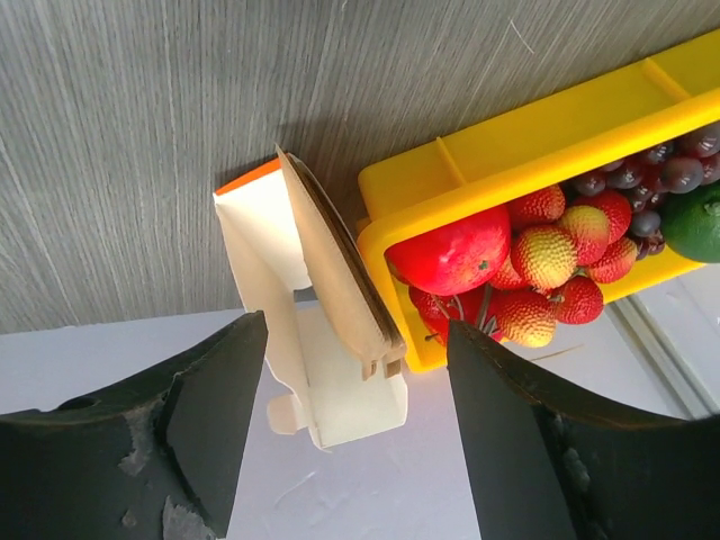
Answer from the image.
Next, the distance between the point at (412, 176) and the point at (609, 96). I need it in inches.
4.6 in
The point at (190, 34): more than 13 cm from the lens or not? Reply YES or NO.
YES
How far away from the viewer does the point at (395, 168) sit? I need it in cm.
25.1 cm
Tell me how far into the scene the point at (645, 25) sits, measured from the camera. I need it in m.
0.235 m
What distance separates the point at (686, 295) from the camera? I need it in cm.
49.0 cm
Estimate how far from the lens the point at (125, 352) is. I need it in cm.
31.7 cm
